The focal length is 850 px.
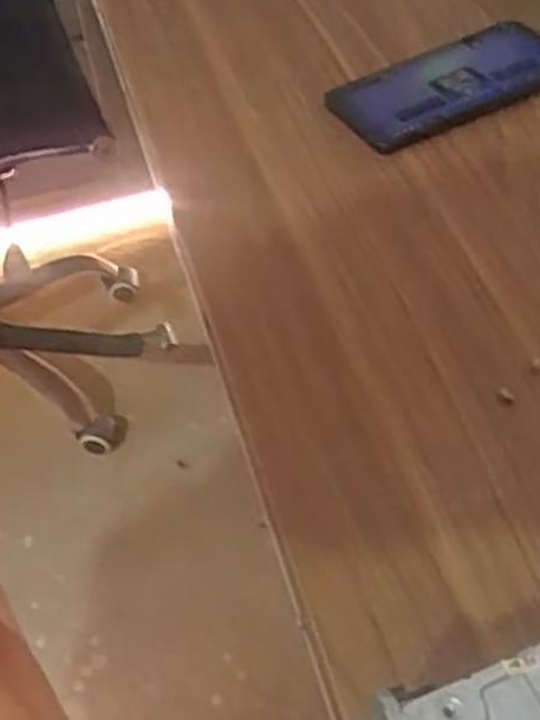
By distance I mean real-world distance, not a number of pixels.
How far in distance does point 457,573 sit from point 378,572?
0.032m

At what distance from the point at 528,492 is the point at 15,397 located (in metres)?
1.001

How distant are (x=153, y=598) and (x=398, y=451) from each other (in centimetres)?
81.5

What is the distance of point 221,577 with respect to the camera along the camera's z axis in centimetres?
113.6

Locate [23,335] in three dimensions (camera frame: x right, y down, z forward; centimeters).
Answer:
(-30.6, -3.0, 104.7)

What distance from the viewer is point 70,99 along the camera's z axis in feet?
3.140

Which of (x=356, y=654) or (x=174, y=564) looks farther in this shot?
(x=174, y=564)

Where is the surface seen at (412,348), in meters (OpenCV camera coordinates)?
(0.071, -0.006, 0.424)

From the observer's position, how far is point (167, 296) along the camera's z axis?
1429 mm

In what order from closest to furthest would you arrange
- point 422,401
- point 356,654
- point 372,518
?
point 356,654
point 372,518
point 422,401

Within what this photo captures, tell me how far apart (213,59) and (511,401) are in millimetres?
349

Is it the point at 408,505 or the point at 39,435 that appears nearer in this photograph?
the point at 408,505

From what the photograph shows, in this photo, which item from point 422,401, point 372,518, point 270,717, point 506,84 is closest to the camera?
point 372,518

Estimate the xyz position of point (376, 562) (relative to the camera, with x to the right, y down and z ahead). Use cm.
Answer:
(4.4, 8.3, 35.0)

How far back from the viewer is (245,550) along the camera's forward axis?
115.3 cm

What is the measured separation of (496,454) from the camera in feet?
1.262

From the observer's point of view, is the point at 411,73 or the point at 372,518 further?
the point at 411,73

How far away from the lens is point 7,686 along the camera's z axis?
33.1 centimetres

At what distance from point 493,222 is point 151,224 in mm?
1120

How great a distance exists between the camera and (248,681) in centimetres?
103.1

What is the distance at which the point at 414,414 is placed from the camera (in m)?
0.399

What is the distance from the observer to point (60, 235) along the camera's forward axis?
1596mm

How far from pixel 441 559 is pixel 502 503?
4.0 cm
